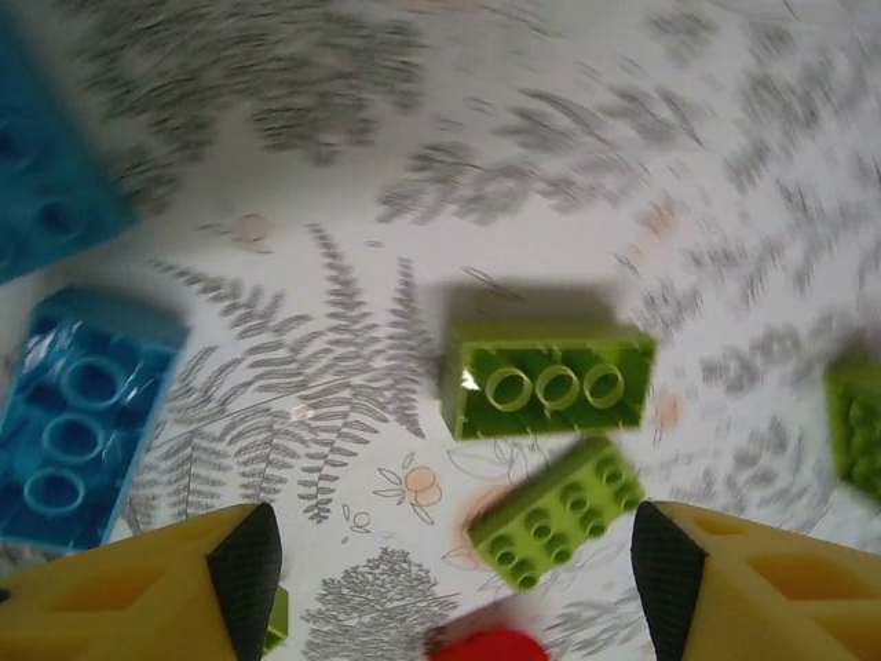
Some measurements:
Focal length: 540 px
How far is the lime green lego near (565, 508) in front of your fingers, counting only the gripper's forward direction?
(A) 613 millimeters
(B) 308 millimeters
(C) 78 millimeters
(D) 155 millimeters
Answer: C
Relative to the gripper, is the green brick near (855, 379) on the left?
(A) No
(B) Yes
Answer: A
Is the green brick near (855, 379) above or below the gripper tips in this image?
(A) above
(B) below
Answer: A
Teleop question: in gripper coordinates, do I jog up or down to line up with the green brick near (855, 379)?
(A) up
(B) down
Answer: B
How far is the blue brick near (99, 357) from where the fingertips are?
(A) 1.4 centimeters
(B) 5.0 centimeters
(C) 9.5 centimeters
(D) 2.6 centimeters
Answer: C
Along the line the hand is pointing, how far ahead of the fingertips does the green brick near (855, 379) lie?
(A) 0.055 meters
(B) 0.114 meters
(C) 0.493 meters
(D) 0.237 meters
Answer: B
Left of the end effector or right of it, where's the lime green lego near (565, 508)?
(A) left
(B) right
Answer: B
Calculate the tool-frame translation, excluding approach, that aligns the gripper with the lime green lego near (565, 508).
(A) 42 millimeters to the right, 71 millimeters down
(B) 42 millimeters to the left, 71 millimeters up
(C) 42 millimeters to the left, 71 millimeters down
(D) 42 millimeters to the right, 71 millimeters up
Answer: A
